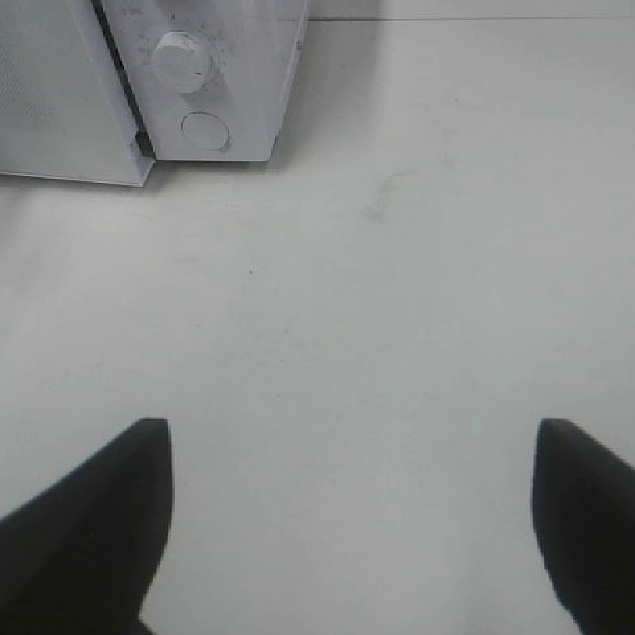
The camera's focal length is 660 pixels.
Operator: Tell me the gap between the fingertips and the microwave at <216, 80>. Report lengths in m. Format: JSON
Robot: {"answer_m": 0.401}
